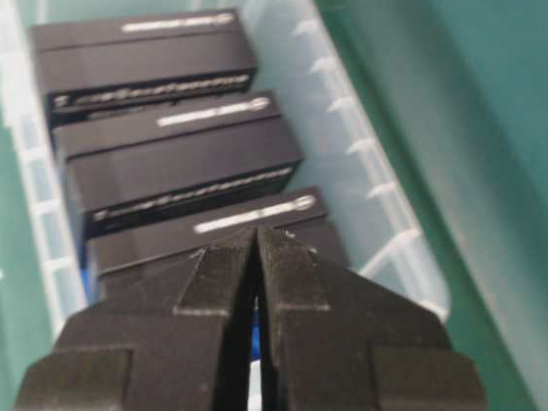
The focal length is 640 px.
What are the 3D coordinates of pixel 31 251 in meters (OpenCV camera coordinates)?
(-0.171, 0.033, 0.448)

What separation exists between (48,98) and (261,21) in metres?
0.160

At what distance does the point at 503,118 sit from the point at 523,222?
0.090 meters

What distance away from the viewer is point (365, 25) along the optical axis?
651mm

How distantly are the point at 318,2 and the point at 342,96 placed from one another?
0.995ft

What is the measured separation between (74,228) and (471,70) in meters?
0.379

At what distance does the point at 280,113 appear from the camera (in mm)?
429

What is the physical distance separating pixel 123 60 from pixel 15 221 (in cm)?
14.5

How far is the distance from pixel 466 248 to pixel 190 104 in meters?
0.283

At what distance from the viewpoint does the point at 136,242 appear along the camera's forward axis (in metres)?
0.355

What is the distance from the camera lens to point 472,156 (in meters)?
0.577

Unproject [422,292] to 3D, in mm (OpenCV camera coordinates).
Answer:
(80, 47, 347)

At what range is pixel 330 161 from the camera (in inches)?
16.03

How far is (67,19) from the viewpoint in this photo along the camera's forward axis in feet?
1.524

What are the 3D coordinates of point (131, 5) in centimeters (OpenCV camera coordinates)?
(-10.8, -15.2, 48.2)

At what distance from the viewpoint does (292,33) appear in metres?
0.424

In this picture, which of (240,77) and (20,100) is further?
(240,77)

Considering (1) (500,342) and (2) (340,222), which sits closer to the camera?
(2) (340,222)

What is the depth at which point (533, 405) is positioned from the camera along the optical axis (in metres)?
0.500

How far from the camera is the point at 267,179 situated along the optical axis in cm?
42.4

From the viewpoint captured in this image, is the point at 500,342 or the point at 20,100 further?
the point at 500,342
